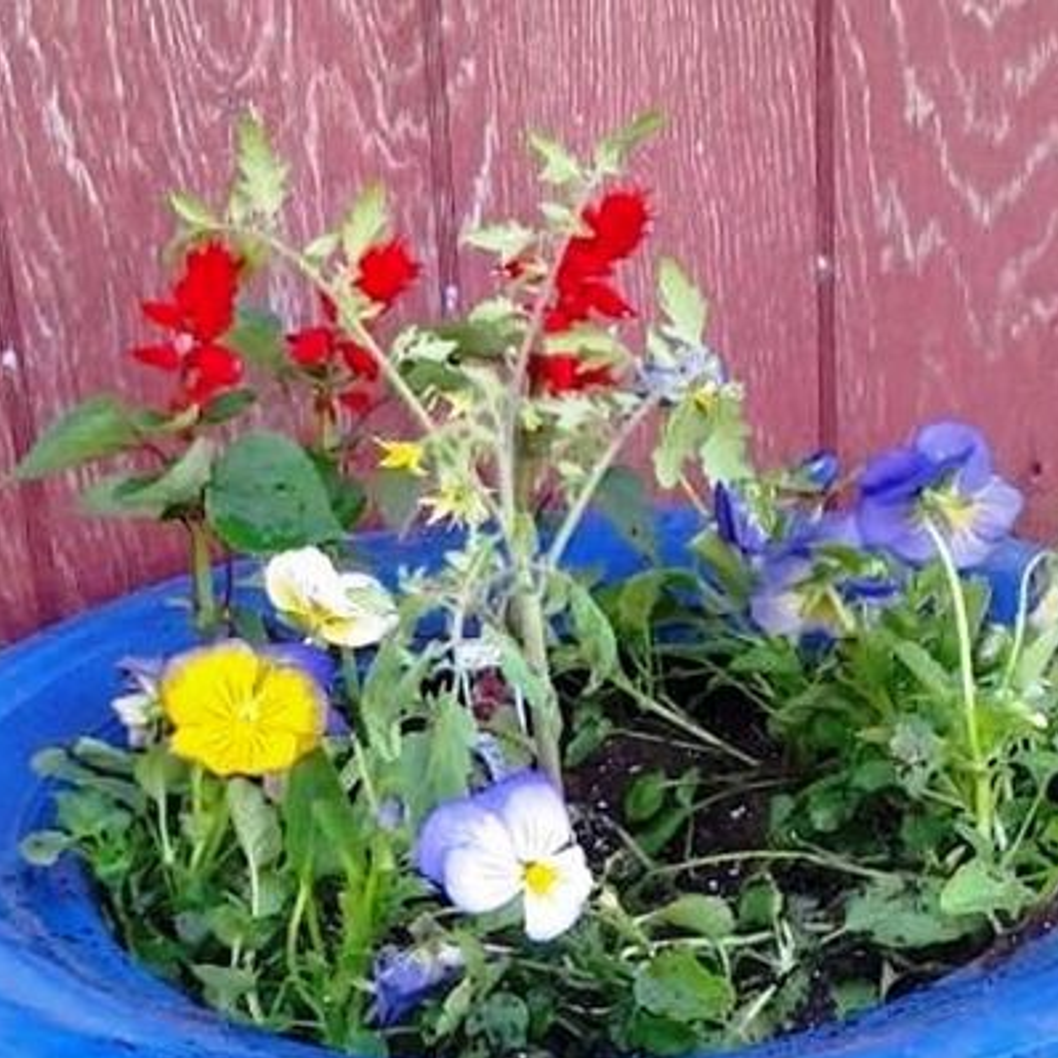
is the white pansy flower @ (509, 854) over 0.09 meters wide
Write 1 for yes and 0 for no.
0
